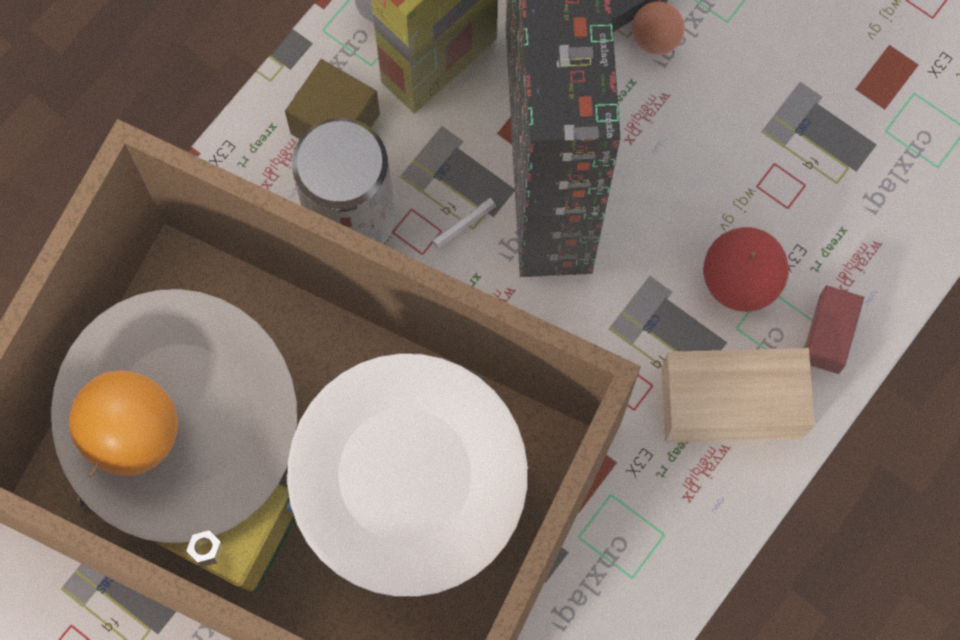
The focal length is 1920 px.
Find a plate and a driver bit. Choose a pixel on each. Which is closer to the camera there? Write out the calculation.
Plate: pixel (407, 475), depth ≈ 124.2 cm
Driver bit: pixel (464, 223), depth ≈ 141.6 cm
Comparison: 124.2 < 141.6
Closer: plate
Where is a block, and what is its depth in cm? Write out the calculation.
Location: (833, 328)
Edges: (821, 368), (843, 290)
Apparent size = √((843 - 821)² + (368 - 290)²) = 81 px
Real size ≈ 5.8 cm
Depth = focal length · real size / apparent size = 1920 · 5.8 / 81 = 137.5 cm
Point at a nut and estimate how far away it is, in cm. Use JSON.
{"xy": [199, 542], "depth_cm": 125.0}
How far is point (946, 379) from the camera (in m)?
2.119
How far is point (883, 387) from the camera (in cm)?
211.7
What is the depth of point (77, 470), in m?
1.272
